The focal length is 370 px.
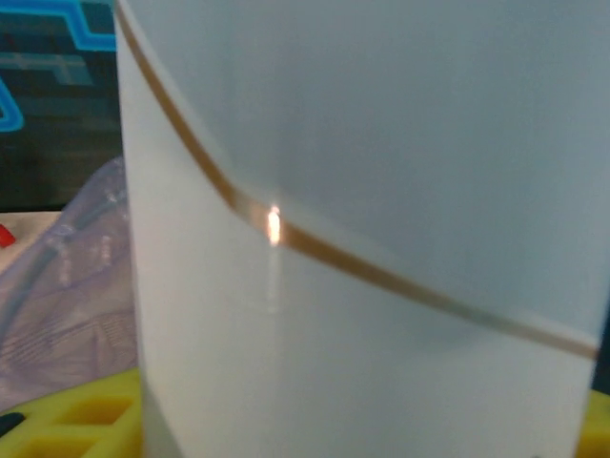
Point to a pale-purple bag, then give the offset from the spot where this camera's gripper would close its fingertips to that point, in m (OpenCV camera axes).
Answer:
[67, 286], offset (-0.131, -0.005, 0.108)

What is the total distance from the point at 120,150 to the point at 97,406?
0.485m

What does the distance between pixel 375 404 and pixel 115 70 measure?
0.451m

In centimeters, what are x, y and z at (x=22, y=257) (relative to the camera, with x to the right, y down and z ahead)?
(-14.7, 1.3, 19.1)

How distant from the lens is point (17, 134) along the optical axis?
1.446ft

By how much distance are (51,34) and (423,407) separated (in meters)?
0.461

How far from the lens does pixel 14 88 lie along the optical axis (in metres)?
0.397

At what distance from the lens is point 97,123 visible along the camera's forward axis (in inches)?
17.56

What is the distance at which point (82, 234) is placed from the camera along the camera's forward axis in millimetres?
204

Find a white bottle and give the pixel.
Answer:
[362,286]

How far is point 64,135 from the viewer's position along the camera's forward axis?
17.77 inches

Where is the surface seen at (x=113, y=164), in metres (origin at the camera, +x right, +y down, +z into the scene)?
(-0.120, -0.043, 0.232)

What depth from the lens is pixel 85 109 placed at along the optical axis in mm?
429

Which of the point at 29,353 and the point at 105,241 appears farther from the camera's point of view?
the point at 105,241

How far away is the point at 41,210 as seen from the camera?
0.545 metres

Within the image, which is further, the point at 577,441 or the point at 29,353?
the point at 29,353

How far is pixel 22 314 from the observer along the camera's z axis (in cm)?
18.0

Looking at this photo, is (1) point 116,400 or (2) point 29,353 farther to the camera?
(2) point 29,353

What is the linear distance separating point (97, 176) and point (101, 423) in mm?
197
